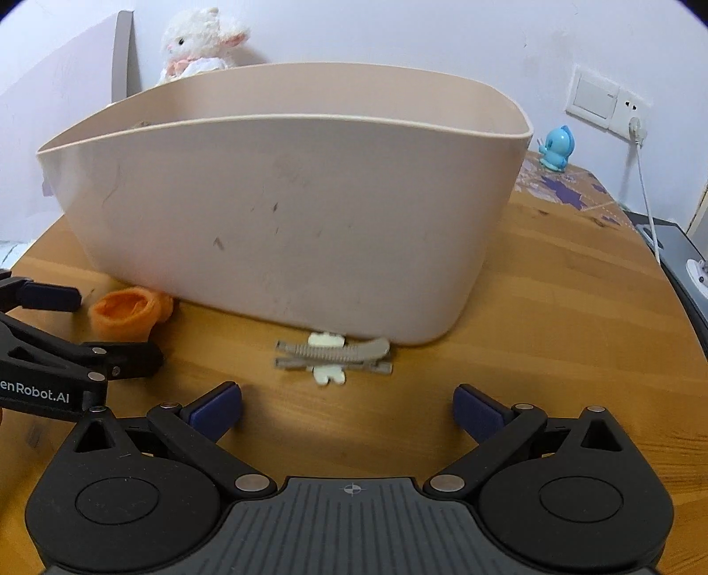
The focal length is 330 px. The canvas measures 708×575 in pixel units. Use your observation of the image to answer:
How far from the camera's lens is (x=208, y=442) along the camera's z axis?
70 millimetres

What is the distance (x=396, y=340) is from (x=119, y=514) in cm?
14.0

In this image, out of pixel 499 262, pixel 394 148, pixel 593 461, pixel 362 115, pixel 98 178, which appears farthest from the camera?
pixel 362 115

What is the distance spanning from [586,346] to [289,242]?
0.622 feet

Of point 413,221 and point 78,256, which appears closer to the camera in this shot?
point 413,221

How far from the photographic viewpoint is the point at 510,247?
0.241m

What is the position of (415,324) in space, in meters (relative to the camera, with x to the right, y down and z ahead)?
(0.030, 0.006, 0.149)

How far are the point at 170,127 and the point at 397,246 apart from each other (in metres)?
0.091

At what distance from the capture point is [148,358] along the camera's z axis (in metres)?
0.147

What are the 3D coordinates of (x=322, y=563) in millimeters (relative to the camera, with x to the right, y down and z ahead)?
(-4, 37, 38)

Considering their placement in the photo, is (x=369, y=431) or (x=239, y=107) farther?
(x=239, y=107)

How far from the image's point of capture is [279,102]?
25.3 centimetres

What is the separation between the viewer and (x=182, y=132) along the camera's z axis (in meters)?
0.088

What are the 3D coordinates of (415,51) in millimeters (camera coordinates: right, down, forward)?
(96, -383, 372)

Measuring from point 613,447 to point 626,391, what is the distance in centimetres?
13.7

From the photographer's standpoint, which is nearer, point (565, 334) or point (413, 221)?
point (413, 221)

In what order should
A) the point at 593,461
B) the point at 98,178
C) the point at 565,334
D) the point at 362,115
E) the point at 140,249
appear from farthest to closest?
1. the point at 362,115
2. the point at 565,334
3. the point at 140,249
4. the point at 98,178
5. the point at 593,461

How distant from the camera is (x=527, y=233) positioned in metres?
0.258

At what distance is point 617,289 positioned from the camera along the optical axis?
0.215m

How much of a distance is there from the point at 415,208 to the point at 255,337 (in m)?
0.115

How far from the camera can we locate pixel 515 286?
209 millimetres

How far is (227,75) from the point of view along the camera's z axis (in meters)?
0.238
